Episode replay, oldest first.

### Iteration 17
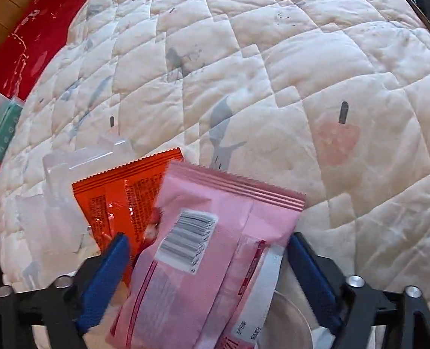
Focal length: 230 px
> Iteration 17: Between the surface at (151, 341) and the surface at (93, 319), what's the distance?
Straight line: 0.045 m.
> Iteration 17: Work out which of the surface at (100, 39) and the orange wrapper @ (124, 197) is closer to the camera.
The orange wrapper @ (124, 197) is closer to the camera.

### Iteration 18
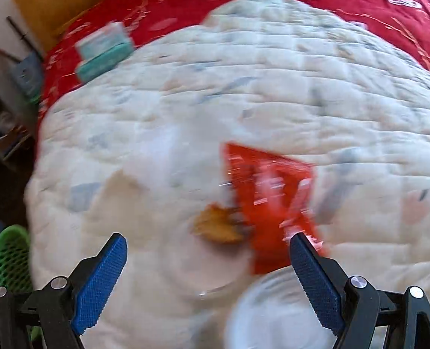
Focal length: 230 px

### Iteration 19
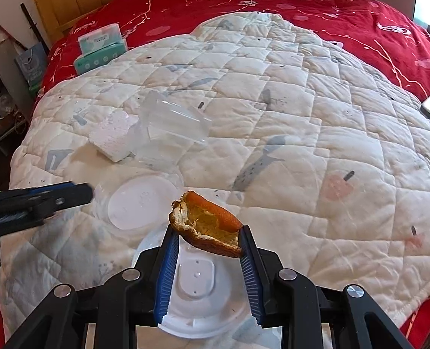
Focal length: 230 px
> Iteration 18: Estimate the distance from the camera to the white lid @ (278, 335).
Close to 0.136 m.

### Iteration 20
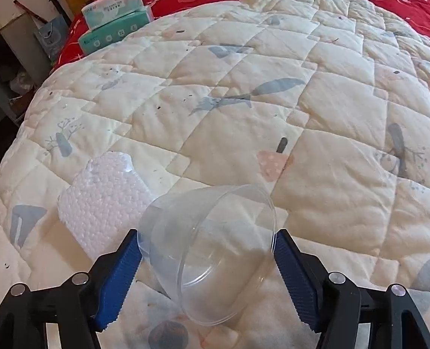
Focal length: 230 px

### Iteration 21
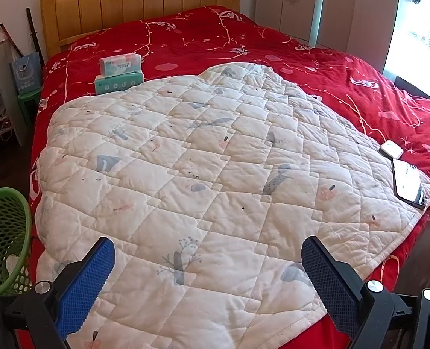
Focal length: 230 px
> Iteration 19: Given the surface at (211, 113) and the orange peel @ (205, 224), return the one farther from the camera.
The surface at (211, 113) is more distant.
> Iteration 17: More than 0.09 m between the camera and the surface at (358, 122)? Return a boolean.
true
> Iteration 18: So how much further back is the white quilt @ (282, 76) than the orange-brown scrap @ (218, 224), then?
Looks like 0.123 m.
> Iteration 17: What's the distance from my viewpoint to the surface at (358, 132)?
Roughly 0.116 m.
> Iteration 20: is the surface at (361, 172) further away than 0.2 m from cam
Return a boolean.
false
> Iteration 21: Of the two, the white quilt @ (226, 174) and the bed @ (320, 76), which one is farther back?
That's the bed.
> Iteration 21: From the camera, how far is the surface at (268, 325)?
I'd say 0.187 m.
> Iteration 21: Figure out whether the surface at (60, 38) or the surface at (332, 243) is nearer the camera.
It looks like the surface at (332, 243) is nearer.
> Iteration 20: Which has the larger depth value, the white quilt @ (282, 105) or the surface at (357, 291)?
The white quilt @ (282, 105), it's more distant.
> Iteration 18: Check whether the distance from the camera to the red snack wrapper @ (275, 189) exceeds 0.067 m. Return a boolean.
true
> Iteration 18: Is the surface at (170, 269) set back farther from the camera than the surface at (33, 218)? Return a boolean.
false
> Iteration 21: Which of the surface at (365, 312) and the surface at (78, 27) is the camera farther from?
The surface at (78, 27) is the more distant one.
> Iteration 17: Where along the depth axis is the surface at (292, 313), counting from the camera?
Estimated at 0.110 m.
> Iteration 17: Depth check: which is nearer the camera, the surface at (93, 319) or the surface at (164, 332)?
That's the surface at (93, 319).
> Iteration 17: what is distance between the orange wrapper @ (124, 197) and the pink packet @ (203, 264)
Straight line: 0.073 m.
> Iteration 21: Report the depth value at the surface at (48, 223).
Depth: 0.260 m.
